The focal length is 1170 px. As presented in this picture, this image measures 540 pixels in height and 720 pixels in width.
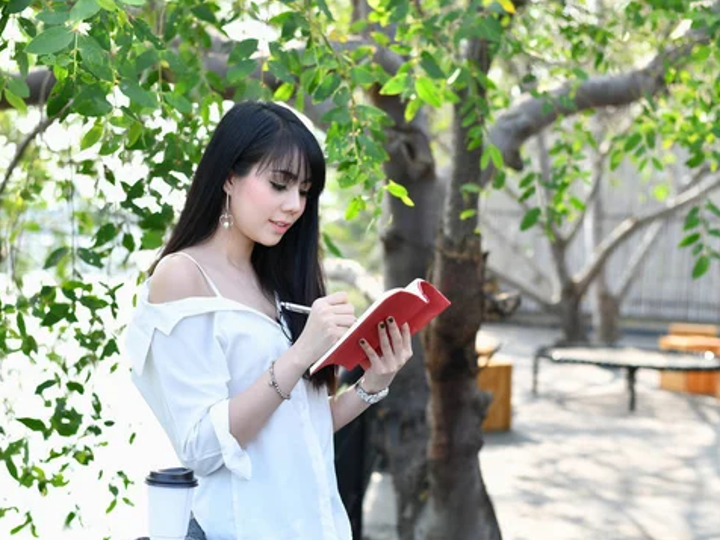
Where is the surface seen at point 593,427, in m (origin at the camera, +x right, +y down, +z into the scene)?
(2.07, 1.40, 10.46)

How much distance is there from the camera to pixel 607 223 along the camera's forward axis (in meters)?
21.5

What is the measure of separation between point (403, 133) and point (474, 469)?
1.63m

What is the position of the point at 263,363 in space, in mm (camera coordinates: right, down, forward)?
(-174, 170, 2120)

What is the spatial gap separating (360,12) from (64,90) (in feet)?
11.1

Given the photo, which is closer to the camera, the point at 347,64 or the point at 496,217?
the point at 347,64

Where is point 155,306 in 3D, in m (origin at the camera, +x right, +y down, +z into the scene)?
(-0.36, 0.06, 2.04)

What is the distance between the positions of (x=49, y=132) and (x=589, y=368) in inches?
452

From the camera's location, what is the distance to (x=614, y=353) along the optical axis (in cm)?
1212

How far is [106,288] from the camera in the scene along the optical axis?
3645mm

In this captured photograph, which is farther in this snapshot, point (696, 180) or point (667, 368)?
point (696, 180)

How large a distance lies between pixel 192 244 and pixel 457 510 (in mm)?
3544

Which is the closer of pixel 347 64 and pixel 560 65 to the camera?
pixel 347 64

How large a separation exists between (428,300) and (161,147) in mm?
1431

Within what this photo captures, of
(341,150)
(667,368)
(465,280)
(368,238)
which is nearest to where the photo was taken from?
(341,150)

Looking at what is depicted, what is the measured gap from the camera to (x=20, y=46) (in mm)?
2440

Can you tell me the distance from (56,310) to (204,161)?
131 cm

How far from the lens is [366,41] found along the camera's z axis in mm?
5208

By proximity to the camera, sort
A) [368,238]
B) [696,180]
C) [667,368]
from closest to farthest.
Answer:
[667,368] < [696,180] < [368,238]

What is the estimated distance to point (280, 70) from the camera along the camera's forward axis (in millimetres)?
3137

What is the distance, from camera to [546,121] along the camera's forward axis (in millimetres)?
5957

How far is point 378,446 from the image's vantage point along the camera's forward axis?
6.32 m

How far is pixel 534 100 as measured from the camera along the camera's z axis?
5995 mm
